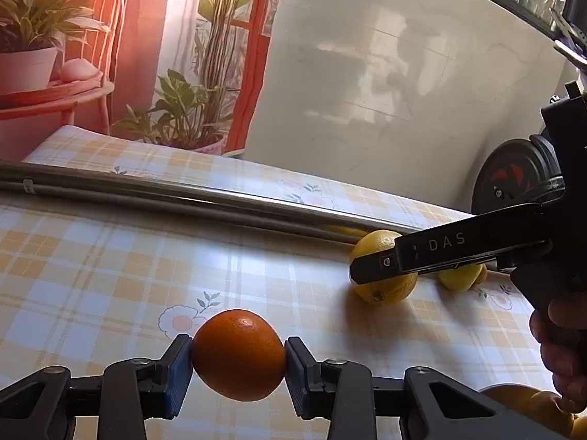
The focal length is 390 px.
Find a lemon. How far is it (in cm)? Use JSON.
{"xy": [455, 279], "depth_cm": 31.4}
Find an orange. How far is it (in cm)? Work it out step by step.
Location: (239, 356)
Endpoints: (209, 386), (269, 326)
Size in pixels = √((269 - 209)² + (386 - 326)²) = 85 px
Physical size ≈ 3.1 cm
Distance from the camera = focal length × physical size / size in pixels = 390 × 3.1 / 85 = 14.2 cm
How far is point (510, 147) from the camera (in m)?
1.167
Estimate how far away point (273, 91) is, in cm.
129.0
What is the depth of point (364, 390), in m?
0.087
